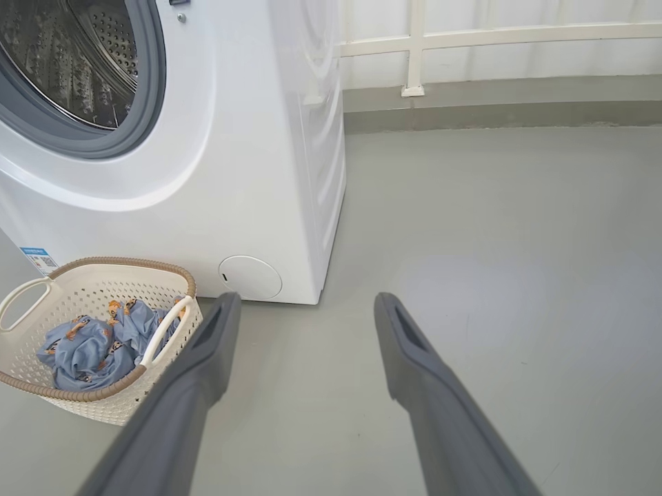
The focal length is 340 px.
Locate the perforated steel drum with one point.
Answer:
(68, 54)

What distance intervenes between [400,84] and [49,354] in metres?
1.23

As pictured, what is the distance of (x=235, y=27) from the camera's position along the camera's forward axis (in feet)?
0.99

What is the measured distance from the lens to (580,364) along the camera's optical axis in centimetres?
48.5

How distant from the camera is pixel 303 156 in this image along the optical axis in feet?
1.35

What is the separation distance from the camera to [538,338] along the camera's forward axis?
1.705 feet

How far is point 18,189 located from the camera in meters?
0.48

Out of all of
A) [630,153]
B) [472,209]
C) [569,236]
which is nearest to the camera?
[569,236]

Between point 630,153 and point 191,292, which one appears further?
point 630,153

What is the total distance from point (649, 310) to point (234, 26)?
0.68 m

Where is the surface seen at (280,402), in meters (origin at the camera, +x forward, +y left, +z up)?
(0.466, 0.070, -0.212)

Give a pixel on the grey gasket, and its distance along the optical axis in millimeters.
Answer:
(152, 76), 357 millimeters

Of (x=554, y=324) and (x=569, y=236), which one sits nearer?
(x=554, y=324)

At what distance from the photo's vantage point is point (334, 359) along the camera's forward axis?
51.2 cm

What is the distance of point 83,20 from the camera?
620 millimetres

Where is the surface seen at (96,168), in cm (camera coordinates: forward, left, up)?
(45.6, 33.6, 11.4)

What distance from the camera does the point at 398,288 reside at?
60.9 cm

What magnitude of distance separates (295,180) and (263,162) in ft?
0.14

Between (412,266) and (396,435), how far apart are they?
300 millimetres
